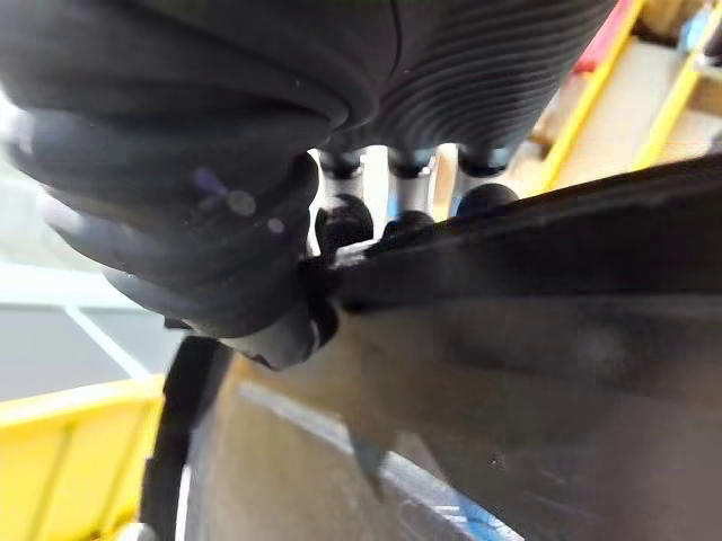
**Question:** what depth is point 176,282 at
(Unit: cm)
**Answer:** 6.8

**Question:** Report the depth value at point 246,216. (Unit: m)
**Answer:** 0.062

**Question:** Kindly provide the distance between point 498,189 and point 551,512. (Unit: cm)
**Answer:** 8.1

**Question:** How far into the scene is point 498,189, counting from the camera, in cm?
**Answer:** 10.2

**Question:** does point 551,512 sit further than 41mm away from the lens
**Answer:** yes

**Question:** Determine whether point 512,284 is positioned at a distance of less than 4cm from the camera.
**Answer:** no

